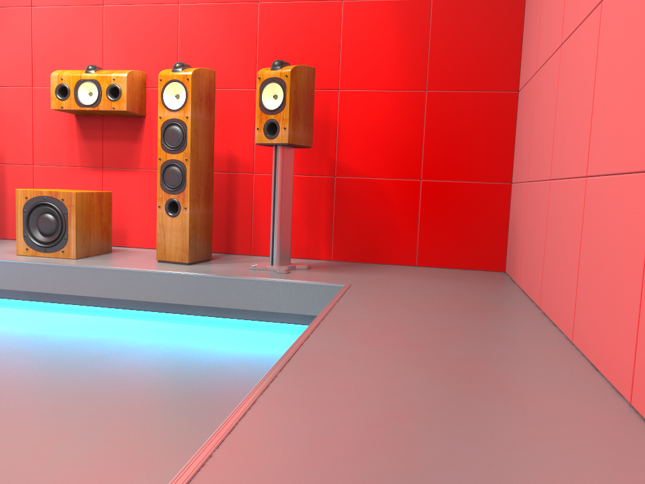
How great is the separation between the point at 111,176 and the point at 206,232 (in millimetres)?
933

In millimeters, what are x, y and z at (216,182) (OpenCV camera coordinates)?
(-651, -365, 3428)

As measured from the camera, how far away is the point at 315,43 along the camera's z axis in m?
3.24

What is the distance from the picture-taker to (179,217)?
2.92m

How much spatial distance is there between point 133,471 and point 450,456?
79 cm

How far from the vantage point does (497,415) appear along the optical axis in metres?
1.12

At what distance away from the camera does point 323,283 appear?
2.55 metres

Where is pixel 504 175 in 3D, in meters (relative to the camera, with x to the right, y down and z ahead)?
(1.01, -0.37, 3.11)

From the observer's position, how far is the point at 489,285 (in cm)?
270

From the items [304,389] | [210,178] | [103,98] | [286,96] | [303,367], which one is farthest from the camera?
[103,98]

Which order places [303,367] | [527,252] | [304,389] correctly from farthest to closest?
[527,252], [303,367], [304,389]

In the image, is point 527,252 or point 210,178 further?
point 210,178

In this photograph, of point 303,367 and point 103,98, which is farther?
point 103,98

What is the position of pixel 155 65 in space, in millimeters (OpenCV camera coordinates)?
(-1028, -1082, 3434)

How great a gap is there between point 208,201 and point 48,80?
1484mm

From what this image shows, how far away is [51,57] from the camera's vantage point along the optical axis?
11.7 feet

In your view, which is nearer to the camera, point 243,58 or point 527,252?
point 527,252

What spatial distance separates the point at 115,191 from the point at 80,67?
81 centimetres

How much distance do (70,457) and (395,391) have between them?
0.83 meters

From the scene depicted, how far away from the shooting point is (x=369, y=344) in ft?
5.22

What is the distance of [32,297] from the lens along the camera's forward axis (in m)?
3.06

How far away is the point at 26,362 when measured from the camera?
207cm

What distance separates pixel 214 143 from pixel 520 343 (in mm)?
2324
